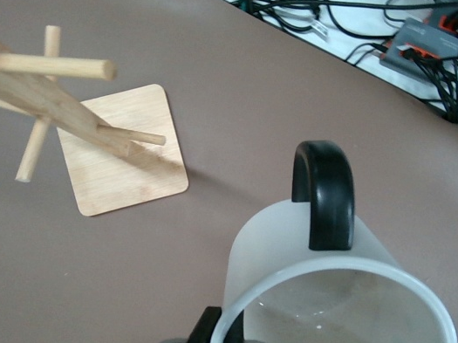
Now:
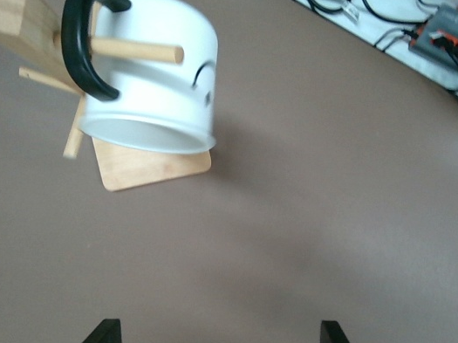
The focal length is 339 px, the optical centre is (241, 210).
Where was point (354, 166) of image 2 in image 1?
hidden
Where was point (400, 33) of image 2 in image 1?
[370, 47]
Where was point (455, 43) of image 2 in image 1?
[423, 54]
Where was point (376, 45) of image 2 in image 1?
[347, 60]
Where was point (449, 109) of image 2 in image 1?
[425, 118]
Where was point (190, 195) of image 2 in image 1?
[169, 217]
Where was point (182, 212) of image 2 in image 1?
[161, 235]
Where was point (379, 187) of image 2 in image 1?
[361, 199]
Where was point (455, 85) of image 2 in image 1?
[429, 95]
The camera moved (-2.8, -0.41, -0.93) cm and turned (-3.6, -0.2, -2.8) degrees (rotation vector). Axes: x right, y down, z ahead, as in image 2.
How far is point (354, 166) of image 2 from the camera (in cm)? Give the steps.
In image 1: hidden, so can't triangulate
Depth: about 51.8 cm
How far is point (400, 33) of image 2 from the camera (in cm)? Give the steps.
In image 1: (370, 47)
Lens distortion: small
Corrected for the turn = (370, 47) rotated by (3.6, 0.2, 2.8) degrees = (384, 27)
Parallax in x = 384 - 400 = -16 px
Pixels from centre = 384 - 241 = 143 px
Depth = (focal length * move right - pixels from centre * move ahead) / parallax = (339 * (-2.8) - 143 * (-0.93)) / (-16) = (-949.2 - (-132.99)) / (-16) = -816.21 / (-16) = 51.0 cm
